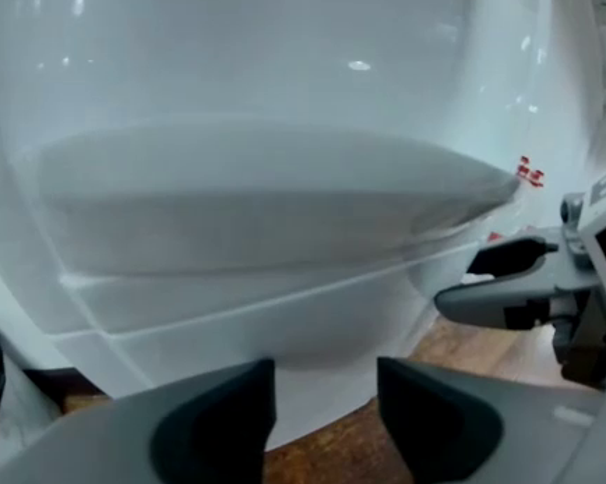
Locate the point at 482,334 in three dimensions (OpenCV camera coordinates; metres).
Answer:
(0.548, 0.275, 0.480)

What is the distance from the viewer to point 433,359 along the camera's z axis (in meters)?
0.418

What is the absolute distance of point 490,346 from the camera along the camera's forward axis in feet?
1.448

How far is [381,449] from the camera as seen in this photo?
0.261 m

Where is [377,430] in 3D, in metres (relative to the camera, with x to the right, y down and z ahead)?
(0.138, 0.353, 0.292)

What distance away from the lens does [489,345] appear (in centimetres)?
44.5

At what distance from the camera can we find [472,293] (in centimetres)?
11.8

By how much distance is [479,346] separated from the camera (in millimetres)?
443

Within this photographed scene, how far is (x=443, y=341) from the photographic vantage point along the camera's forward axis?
1.516 ft

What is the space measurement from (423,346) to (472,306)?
1.460ft

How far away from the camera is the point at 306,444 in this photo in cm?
27.2

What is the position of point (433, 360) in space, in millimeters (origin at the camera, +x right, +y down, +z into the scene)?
(321, 290, 415)

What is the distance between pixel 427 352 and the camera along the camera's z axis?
0.435 metres
